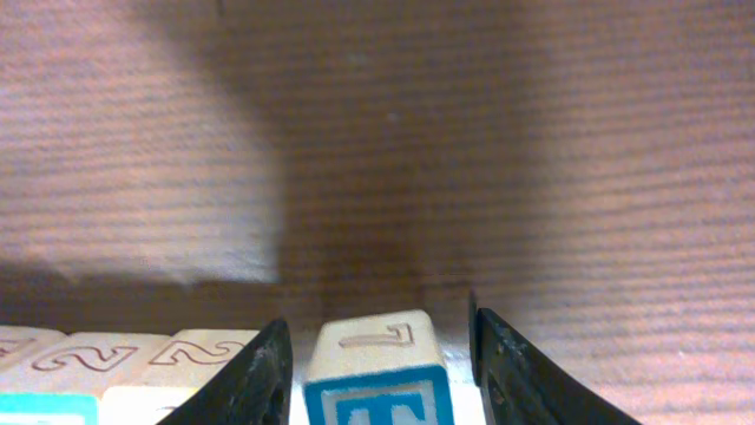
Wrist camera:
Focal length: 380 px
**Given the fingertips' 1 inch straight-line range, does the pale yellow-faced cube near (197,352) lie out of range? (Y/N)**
Y

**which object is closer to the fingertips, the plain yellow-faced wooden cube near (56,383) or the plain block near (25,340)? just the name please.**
the plain yellow-faced wooden cube

